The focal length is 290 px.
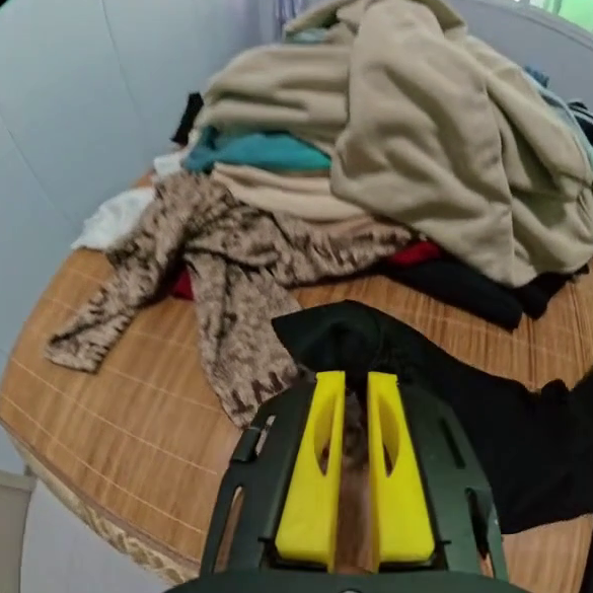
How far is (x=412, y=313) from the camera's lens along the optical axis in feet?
1.320

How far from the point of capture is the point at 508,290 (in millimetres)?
369

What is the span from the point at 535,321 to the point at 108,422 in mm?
700

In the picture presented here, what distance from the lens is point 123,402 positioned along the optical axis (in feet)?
1.230

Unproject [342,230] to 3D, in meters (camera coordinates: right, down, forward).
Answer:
(0.067, -0.103, 0.441)

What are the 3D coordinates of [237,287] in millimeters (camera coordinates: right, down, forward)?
(-91, -16, 448)

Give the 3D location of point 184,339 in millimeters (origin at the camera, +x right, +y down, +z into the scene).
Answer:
(-173, 57, 427)

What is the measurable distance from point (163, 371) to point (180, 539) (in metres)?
0.235

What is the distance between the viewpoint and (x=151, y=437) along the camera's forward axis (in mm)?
336

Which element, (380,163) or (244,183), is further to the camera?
(244,183)

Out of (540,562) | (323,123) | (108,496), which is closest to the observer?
(540,562)

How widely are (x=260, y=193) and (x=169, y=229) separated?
159 millimetres

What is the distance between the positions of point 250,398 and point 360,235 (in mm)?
281

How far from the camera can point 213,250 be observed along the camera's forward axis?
1.533 feet

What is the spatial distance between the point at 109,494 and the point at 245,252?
40.7 centimetres

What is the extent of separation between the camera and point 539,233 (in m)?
0.336

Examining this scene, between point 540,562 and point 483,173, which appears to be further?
point 483,173

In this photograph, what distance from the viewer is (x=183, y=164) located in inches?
23.64

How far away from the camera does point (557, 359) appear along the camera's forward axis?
318mm

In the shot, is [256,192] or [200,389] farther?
[256,192]

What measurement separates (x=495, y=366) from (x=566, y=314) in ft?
0.721

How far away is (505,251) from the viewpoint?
35.8cm

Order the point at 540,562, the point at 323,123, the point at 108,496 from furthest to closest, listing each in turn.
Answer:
the point at 323,123, the point at 108,496, the point at 540,562
